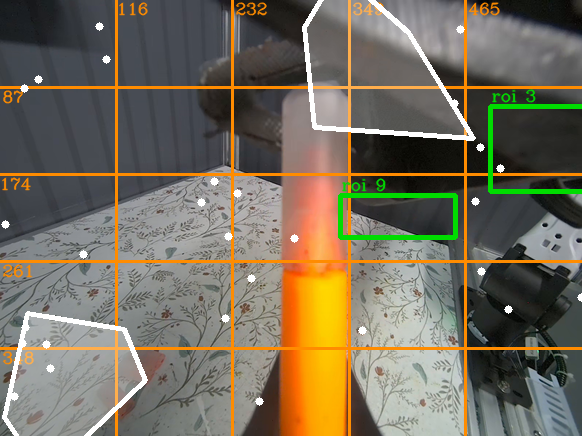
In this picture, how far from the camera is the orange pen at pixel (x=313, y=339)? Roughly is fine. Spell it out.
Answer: fifty-one millimetres
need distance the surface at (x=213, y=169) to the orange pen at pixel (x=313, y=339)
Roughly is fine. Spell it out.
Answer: eight hundred fifty-two millimetres
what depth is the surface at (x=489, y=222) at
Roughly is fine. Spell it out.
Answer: five hundred eighty-five millimetres
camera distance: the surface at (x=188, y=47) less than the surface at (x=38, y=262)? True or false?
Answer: false
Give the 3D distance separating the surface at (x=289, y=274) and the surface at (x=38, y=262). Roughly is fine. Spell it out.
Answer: five hundred thirty millimetres
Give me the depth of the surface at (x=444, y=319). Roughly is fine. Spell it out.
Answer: four hundred millimetres
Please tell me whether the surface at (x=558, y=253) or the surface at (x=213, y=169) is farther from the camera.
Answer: the surface at (x=213, y=169)
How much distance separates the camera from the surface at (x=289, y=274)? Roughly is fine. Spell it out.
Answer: fifty-four millimetres
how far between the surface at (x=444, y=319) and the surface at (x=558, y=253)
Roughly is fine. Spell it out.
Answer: one hundred eighty-three millimetres
